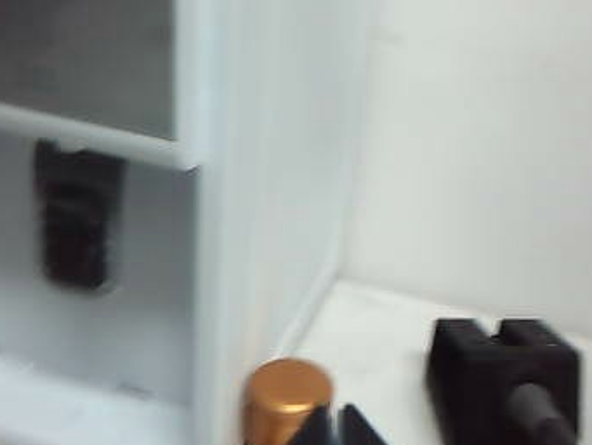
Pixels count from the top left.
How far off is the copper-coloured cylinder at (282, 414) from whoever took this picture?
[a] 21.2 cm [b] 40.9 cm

[b] 40.9 cm

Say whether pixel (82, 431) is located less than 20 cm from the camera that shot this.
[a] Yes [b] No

[b] No

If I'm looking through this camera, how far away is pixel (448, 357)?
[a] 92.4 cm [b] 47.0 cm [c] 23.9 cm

[b] 47.0 cm

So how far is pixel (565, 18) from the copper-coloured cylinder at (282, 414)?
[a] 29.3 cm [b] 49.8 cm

[a] 29.3 cm

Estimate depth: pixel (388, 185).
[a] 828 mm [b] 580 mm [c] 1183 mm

[b] 580 mm

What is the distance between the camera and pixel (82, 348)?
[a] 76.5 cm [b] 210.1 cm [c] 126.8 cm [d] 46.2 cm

[d] 46.2 cm

